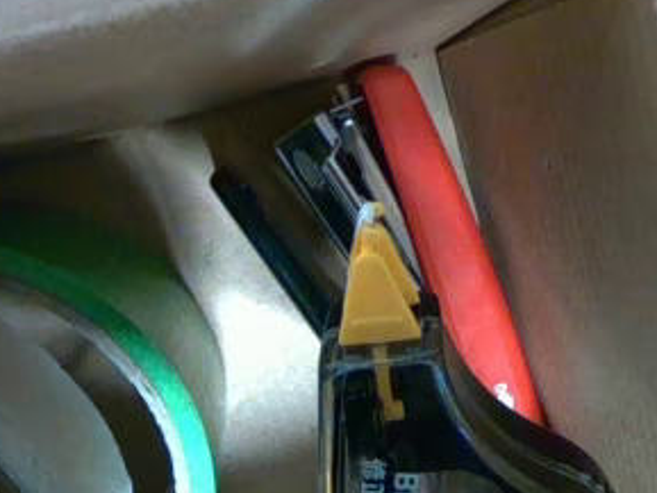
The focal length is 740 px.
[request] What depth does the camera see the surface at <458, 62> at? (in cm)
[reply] Approximately 15.5cm.
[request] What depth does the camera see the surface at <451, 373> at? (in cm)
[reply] Approximately 8.1cm.
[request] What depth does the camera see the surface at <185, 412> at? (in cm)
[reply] Approximately 12.8cm.
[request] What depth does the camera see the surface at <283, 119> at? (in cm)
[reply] Approximately 17.1cm.
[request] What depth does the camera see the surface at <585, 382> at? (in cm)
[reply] Approximately 13.0cm.
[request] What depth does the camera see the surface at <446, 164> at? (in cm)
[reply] Approximately 15.4cm.
